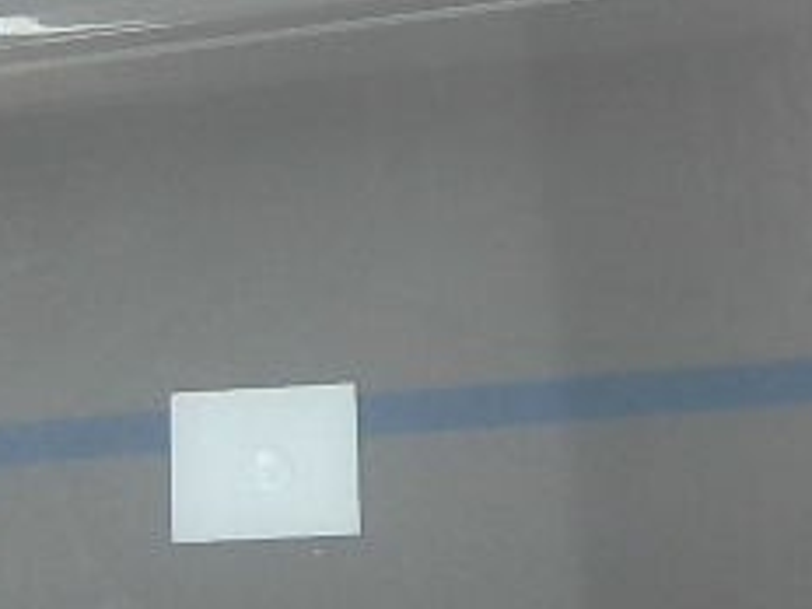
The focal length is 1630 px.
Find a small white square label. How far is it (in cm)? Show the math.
Location: (267, 463)
Edges: (170, 467), (359, 460)
Span in the image = sqrt((359 - 170)**2 + (467 - 460)**2) = 189 px
Real span ~ 4.6 cm
Distance from the camera = focal length * real span / span in the image = 1630 * 4.6 / 189 = 39.7 cm
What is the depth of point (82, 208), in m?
0.396
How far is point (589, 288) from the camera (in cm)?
37.9
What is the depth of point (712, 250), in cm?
37.7
